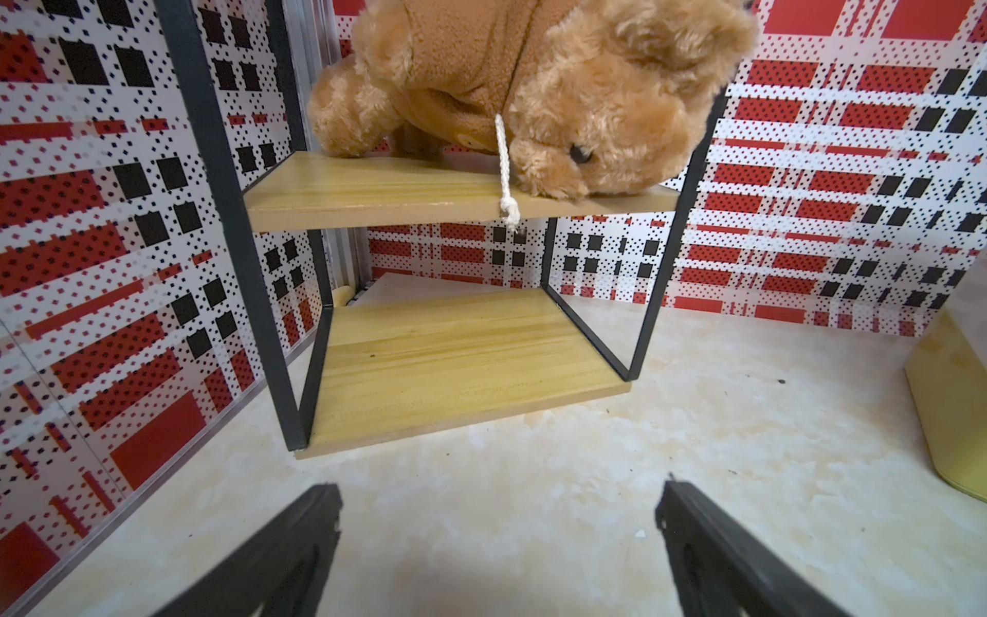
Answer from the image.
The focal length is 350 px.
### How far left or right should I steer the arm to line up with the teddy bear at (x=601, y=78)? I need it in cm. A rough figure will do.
right: 5 centimeters

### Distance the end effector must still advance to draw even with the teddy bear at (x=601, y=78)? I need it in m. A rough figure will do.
about 0.14 meters

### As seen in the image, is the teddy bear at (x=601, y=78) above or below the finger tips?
above

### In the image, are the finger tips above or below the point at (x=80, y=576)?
above

